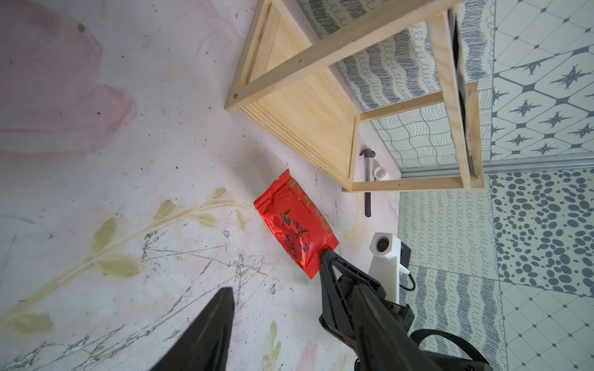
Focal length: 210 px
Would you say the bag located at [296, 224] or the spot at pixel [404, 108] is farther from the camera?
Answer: The spot at pixel [404, 108].
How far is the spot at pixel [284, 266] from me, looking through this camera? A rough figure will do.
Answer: 0.31 meters.
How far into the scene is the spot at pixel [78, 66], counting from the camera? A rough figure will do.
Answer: 0.16 meters.
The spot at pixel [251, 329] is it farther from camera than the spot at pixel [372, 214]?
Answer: No.
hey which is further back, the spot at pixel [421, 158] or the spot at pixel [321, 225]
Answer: The spot at pixel [421, 158].
